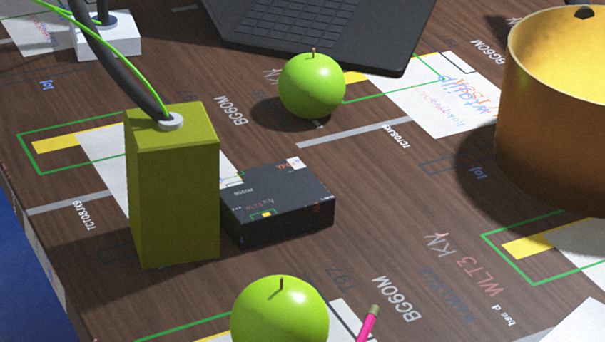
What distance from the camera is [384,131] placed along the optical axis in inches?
43.05

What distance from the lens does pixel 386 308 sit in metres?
0.876

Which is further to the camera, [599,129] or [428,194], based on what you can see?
[428,194]

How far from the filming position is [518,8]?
1.336m

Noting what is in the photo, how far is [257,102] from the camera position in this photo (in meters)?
1.128

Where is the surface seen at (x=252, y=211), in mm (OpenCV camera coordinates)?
(-42, 33, 925)

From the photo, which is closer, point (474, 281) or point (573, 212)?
point (474, 281)

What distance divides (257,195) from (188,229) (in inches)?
3.12

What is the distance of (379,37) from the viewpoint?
123.3 cm

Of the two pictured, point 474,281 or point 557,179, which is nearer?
point 474,281

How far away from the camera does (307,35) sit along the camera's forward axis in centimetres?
122.8

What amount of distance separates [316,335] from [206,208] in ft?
0.522

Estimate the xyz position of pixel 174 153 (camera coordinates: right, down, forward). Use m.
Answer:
(-0.097, -0.013, 0.847)

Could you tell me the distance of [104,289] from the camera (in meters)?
0.881

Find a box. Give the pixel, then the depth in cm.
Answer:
(273, 203), 93.6 cm

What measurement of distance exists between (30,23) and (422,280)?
0.587 m

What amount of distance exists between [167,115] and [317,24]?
423 mm

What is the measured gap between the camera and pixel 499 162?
1049 mm
